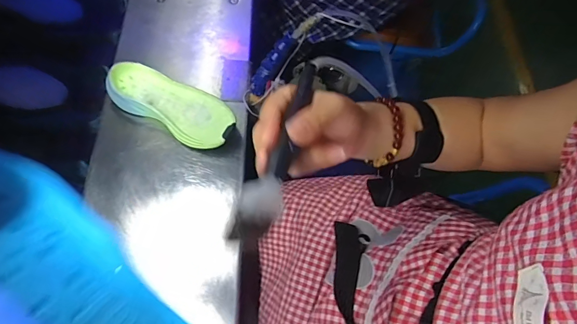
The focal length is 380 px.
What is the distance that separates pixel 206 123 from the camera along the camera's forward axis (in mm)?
596

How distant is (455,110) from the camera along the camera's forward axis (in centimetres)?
41.3

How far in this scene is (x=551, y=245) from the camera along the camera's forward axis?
0.808 ft

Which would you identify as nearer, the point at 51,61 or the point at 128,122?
the point at 128,122

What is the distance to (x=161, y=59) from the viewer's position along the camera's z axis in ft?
2.220

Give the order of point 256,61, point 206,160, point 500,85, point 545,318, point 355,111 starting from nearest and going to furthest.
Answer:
1. point 545,318
2. point 355,111
3. point 206,160
4. point 256,61
5. point 500,85

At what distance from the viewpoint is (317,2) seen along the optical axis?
0.917 meters

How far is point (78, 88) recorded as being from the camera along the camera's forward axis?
2.329 ft

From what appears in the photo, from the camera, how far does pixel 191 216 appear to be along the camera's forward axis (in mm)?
574

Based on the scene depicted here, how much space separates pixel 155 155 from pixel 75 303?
0.417 m

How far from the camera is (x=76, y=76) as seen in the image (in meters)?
0.708

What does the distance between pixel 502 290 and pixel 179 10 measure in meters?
0.697

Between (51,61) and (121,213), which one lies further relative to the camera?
(51,61)

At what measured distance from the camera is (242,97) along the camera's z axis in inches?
25.25

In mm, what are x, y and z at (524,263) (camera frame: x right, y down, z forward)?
(159, 68, 260)

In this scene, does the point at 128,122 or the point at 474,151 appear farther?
the point at 128,122

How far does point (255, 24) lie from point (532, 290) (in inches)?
40.15

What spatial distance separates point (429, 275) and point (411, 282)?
0.021m

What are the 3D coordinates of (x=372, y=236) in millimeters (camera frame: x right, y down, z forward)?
(113, 100, 515)

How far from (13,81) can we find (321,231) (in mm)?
577

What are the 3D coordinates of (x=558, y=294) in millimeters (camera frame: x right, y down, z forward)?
(158, 78, 227)

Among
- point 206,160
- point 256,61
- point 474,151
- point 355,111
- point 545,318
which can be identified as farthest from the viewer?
point 256,61

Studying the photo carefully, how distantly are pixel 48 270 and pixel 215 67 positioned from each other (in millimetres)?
514
